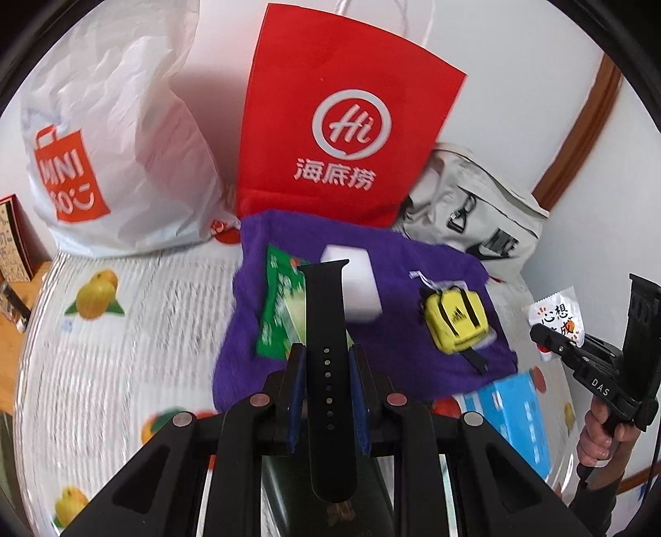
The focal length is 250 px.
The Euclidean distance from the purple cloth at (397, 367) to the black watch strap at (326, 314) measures 139 mm.
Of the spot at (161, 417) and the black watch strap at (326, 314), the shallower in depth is the black watch strap at (326, 314).
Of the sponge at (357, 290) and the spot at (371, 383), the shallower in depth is the spot at (371, 383).
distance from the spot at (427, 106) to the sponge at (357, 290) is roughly 225 mm
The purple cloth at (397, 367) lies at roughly 230 mm from the camera.
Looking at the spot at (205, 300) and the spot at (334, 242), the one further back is the spot at (334, 242).
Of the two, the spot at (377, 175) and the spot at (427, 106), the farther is the spot at (377, 175).
